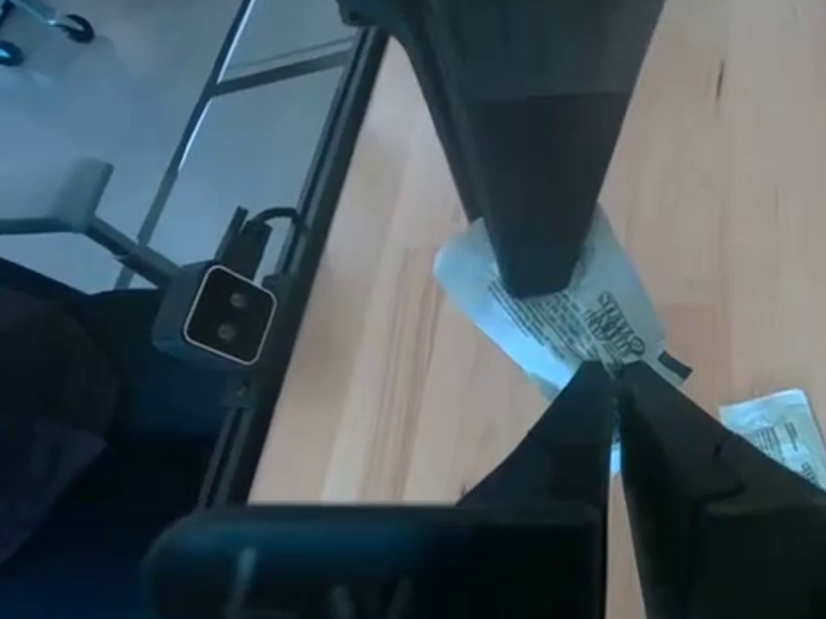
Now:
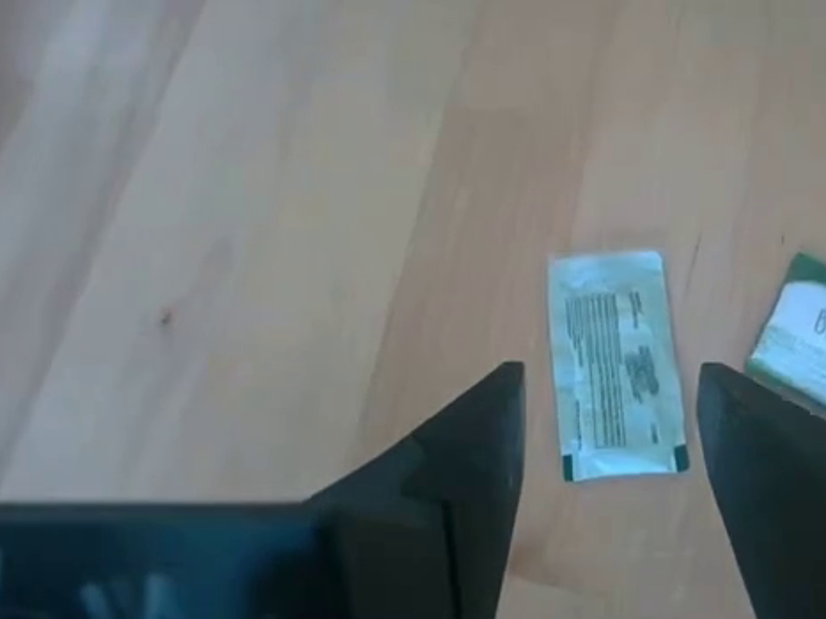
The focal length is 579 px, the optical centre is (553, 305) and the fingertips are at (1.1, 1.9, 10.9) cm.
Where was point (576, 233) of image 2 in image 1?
[734, 384]
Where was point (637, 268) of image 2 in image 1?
[786, 404]
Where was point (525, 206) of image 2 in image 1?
[692, 371]
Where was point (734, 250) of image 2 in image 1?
out of view
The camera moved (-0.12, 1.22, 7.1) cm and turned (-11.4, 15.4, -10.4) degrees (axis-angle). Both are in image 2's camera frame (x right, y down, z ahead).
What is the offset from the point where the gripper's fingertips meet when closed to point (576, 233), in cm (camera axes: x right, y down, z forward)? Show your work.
Match in image 1: (734, 384)
Lens distortion: small
Without the rotation = (734, 384) rotated by (11.4, -15.4, 10.4) degrees = (566, 283)
Parallax in y = 283 − 233 = 50 px
Pixels from centre = 283 − 305 = -22 px
Depth = (focal length × move down − pixels from centre × move ahead) ÷ parallax = (579 × 1.22 − (-22) × 7.1) ÷ 50 = (706.38 − (-156.2)) ÷ 50 = 862.58 ÷ 50 = 17.3 cm
Right of the camera = (x − centre x) × depth ÷ focal length = (576 − 553) × 17.3 ÷ 579 = 0.7 cm
Down from the camera = (y − centre y) × depth ÷ focal length = (233 − 305) × 17.3 ÷ 579 = -2.2 cm
Offset = (right, down, depth) − fingertips = (0.7, -2.2, 17.3) − (1.1, 1.9, 10.9) = (-0.4, -4.1, 6.4) cm
Between the fingers? no
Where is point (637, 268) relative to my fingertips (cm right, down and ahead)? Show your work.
Match in image 1: (786, 404)
Lens distortion: small
Without the rotation = (786, 404) rotated by (11.4, -15.4, 10.4) degrees = (607, 309)
Parallax in y = 309 − 268 = 41 px
Pixels from centre = 309 − 305 = 4 px
Depth = (focal length × move down − pixels from centre × move ahead) ÷ parallax = (579 × 1.22 − 4 × 7.1) ÷ 41 = (706.38 − 28.4) ÷ 41 = 677.98 ÷ 41 = 16.5 cm
Right of the camera = (x − centre x) × depth ÷ focal length = (637 − 553) × 16.5 ÷ 579 = 2.4 cm
Down from the camera = (y − centre y) × depth ÷ focal length = (268 − 305) × 16.5 ÷ 579 = -1.1 cm
Offset = (right, down, depth) − fingertips = (2.4, -1.1, 16.5) − (1.1, 1.9, 10.9) = (1.3, -3.0, 5.6) cm
Between the fingers? no
